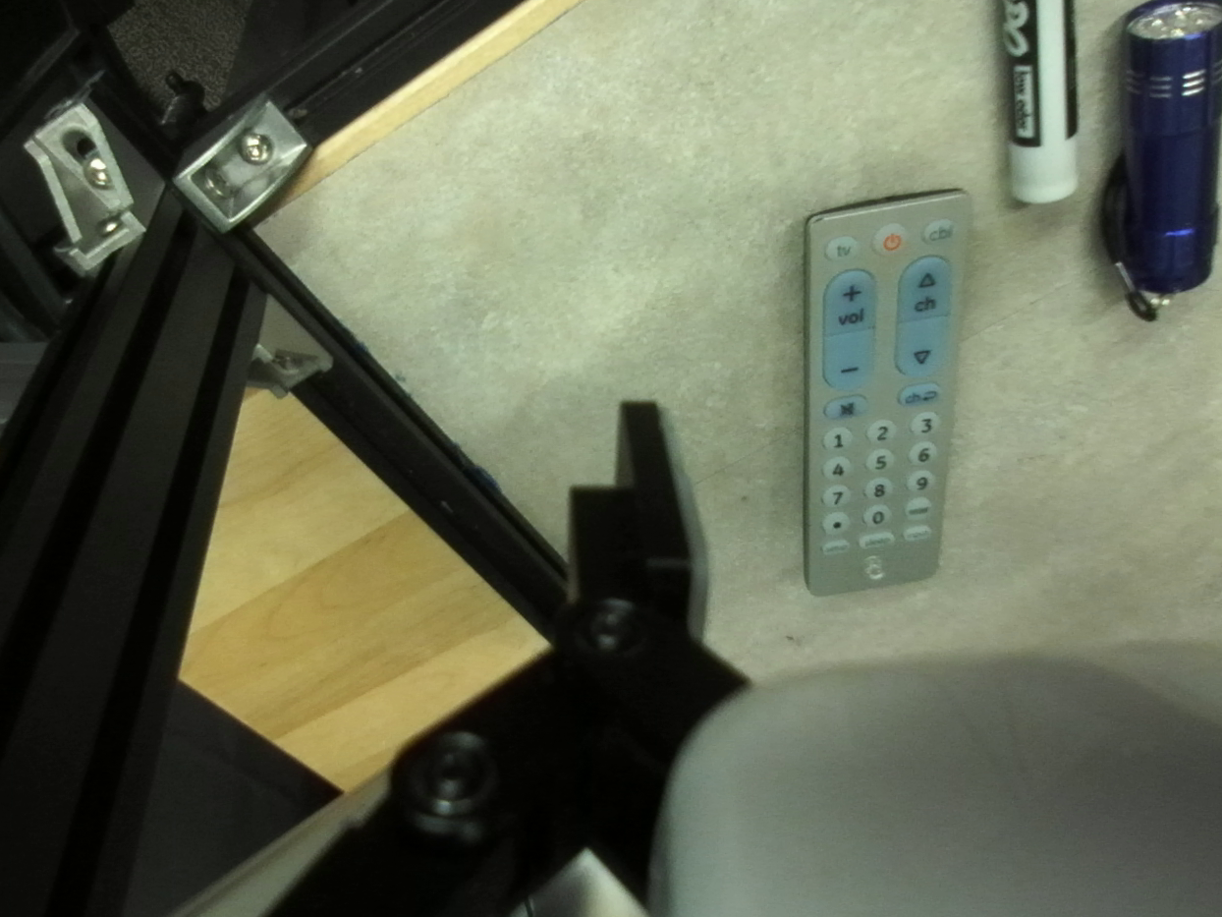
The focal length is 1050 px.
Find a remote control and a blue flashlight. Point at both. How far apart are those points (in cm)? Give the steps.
Remote control: pixel (884, 244), depth ≈ 30.7 cm
Blue flashlight: pixel (1159, 196), depth ≈ 30.6 cm
Gap in the image plane ≈ 8.1 cm
Depth gap = 30.7 - 30.6 = 0.1 cm
Total distance = sqrt(gap in the image plane^2 + depth gap^2) = sqrt(8.1^2 + 0.1^2) = 8.1 cm
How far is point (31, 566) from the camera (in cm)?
17.4
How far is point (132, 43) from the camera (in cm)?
114.2
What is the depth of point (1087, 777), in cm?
7.1
